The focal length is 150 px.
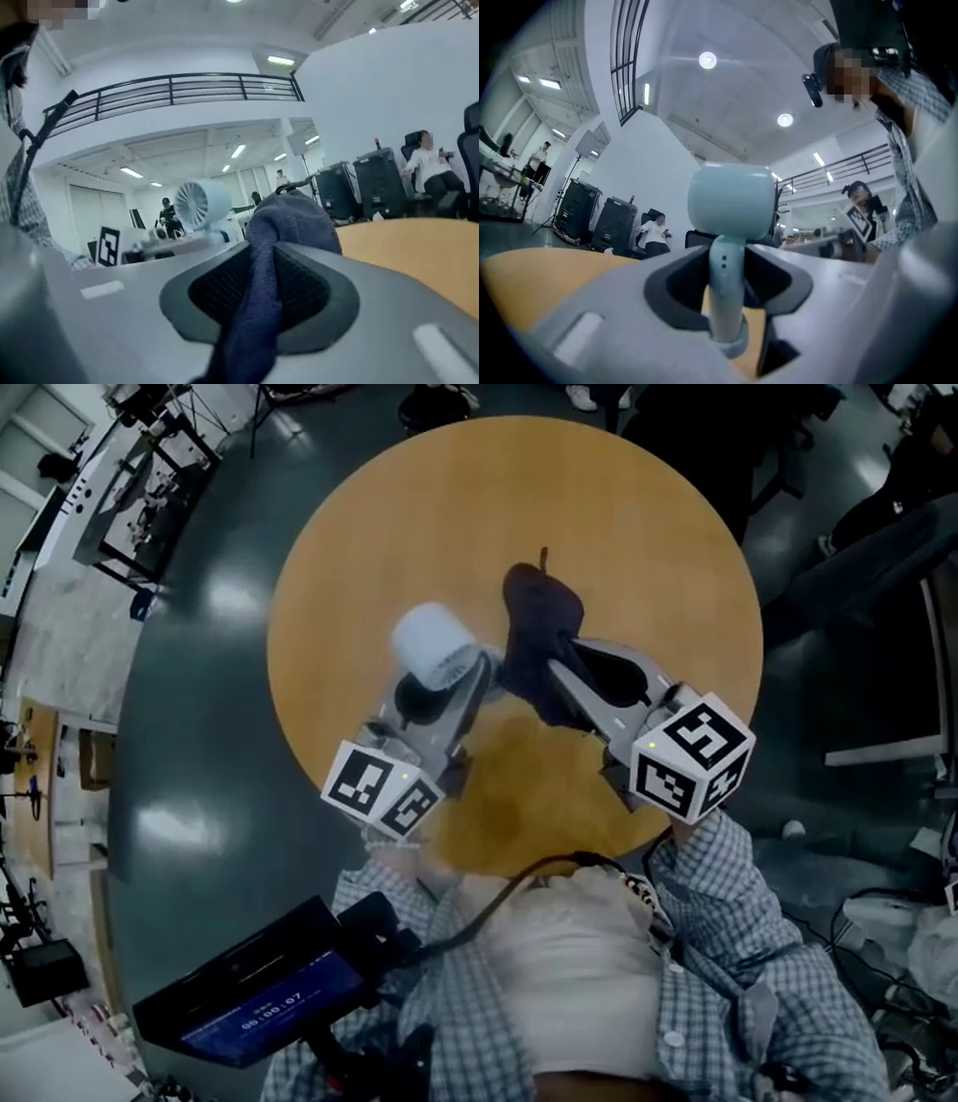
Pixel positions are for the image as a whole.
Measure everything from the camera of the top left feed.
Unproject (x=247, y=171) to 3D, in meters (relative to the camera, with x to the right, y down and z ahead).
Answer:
(0.300, -0.890, 6.204)

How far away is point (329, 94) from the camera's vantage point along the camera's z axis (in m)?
2.118

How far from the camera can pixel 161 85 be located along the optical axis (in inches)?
84.92

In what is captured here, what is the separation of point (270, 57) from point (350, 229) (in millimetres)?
5505

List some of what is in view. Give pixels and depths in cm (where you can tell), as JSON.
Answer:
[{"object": "fan", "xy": [194, 204], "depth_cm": 19.4}, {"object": "cloth", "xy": [265, 288]}]

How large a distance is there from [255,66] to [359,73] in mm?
2427

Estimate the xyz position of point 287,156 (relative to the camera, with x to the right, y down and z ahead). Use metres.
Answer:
(0.921, -0.680, 2.645)

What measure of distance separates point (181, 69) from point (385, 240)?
373.6cm

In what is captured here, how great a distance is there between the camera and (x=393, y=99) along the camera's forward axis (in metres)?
1.114

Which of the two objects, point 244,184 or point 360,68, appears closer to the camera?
point 360,68

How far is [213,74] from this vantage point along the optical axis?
7.938ft

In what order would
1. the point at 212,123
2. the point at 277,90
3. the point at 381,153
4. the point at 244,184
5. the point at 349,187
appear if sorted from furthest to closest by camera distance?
the point at 244,184 → the point at 277,90 → the point at 212,123 → the point at 349,187 → the point at 381,153

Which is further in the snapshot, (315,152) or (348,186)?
(315,152)

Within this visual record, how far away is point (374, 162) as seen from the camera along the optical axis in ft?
4.363

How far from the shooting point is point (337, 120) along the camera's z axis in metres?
2.180

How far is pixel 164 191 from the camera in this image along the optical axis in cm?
555.8

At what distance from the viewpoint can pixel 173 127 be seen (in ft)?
7.123

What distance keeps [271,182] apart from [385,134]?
4.699 m
